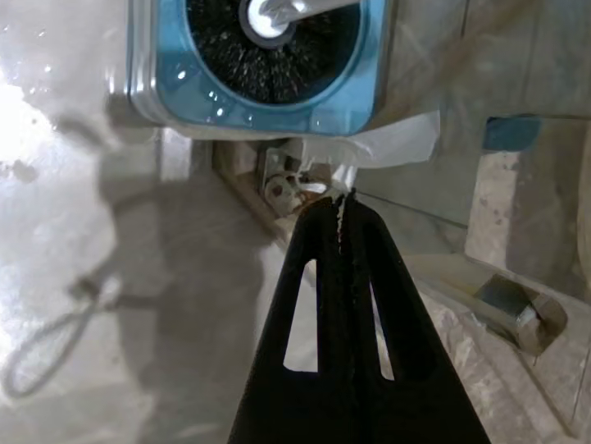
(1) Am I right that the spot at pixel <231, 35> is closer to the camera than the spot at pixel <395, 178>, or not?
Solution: Yes.
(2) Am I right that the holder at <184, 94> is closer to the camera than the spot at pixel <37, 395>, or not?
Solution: Yes.
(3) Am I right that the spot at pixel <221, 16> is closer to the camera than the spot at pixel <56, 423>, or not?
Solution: Yes.
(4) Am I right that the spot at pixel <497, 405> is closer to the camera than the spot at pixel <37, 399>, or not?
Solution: No.
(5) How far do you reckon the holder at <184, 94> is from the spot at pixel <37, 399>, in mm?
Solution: 297
